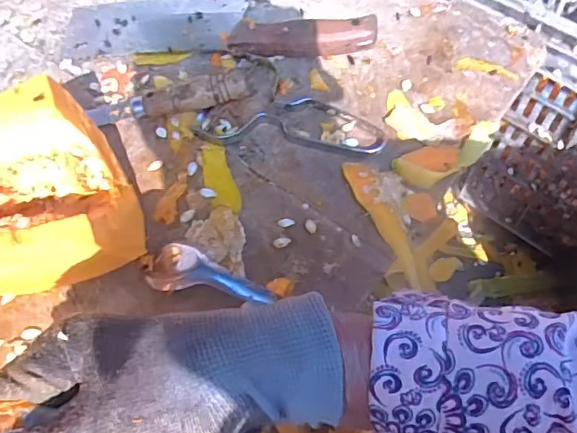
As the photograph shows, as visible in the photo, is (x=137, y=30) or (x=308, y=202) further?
(x=137, y=30)

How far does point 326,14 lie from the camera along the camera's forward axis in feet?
1.59

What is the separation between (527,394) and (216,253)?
22.5 cm

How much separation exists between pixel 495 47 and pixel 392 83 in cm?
10.7

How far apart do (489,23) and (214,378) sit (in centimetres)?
43.4

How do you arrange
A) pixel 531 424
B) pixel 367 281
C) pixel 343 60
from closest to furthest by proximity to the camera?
pixel 531 424, pixel 367 281, pixel 343 60

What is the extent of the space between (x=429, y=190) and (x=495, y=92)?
0.393 feet

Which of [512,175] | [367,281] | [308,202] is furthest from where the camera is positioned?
[512,175]

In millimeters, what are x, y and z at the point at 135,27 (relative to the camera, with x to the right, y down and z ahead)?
(-140, -176, 482)

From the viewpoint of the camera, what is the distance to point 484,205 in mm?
656

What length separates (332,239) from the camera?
0.35 meters

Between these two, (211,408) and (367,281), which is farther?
(367,281)

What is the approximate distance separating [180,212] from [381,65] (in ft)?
0.71

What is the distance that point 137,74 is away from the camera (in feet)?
1.48

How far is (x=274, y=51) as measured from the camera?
438mm

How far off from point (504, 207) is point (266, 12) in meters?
0.38

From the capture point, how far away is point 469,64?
435 mm

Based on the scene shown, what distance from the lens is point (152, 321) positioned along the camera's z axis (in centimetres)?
19.4

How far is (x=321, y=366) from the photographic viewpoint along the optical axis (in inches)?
7.24

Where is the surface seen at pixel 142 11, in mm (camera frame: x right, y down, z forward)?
(-138, -196, 497)

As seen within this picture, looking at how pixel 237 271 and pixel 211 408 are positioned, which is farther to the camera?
pixel 237 271

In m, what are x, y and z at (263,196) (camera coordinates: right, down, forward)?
(-0.018, -0.015, 0.376)

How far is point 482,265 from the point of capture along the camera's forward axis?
2.138ft
